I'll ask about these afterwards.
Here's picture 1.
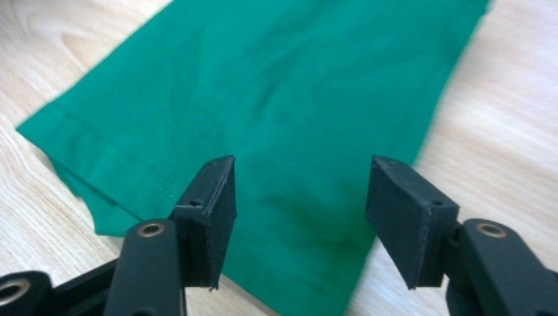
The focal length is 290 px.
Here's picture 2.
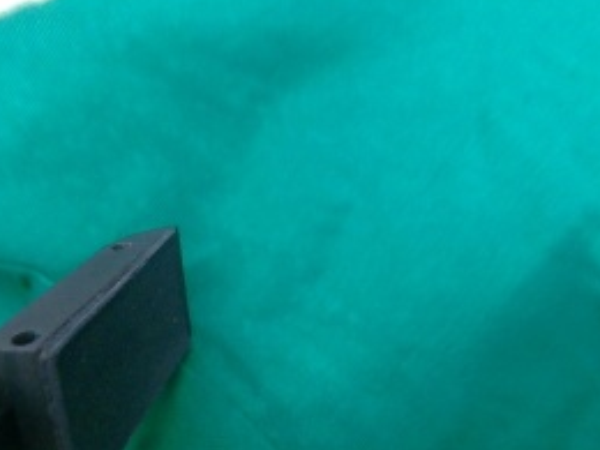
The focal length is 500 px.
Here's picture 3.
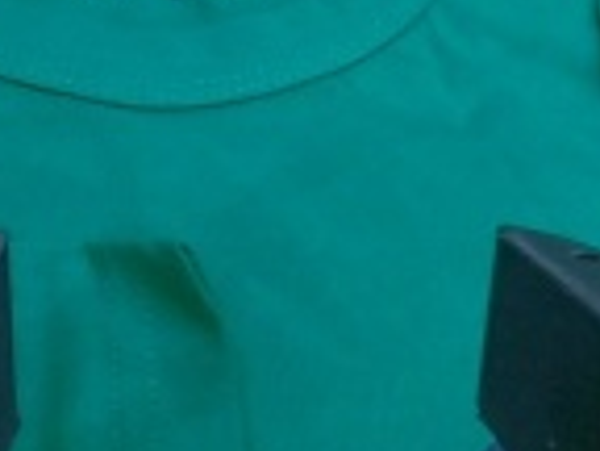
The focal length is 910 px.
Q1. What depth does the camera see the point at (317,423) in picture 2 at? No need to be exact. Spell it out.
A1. nine centimetres

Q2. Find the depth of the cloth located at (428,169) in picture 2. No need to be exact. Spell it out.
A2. ten centimetres

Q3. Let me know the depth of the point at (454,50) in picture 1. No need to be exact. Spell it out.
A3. eighteen centimetres

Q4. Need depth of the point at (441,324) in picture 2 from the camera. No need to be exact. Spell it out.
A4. nine centimetres

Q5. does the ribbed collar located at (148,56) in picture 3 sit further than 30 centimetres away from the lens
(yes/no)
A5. no

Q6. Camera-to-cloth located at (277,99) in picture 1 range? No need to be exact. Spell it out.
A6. seventeen centimetres

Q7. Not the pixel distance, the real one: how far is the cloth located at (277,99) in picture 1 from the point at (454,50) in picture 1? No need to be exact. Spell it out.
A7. twelve centimetres

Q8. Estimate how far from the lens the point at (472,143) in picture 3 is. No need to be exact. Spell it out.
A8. nineteen centimetres

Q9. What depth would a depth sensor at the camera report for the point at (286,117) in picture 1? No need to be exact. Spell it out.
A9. sixteen centimetres

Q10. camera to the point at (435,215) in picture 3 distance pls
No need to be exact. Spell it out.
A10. eighteen centimetres

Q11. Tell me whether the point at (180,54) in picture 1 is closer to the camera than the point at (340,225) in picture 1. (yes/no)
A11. no

